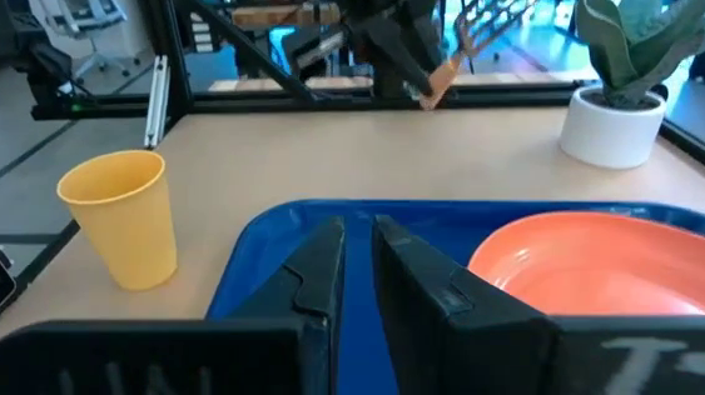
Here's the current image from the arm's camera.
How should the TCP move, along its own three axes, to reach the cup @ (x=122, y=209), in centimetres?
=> Left: 16.4 centimetres, down: 7.9 centimetres and forward: 17.7 centimetres
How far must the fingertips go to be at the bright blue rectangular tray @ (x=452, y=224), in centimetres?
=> 32.1 centimetres
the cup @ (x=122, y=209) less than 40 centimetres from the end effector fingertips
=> Yes
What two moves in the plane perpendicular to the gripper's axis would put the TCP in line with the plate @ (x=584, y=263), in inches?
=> Right: 8.2 inches and down: 5.6 inches
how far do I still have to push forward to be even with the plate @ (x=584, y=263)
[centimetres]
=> 20.2 centimetres
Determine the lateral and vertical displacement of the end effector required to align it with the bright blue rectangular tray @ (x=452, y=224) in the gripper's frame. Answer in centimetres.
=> Right: 11.3 centimetres and down: 13.9 centimetres
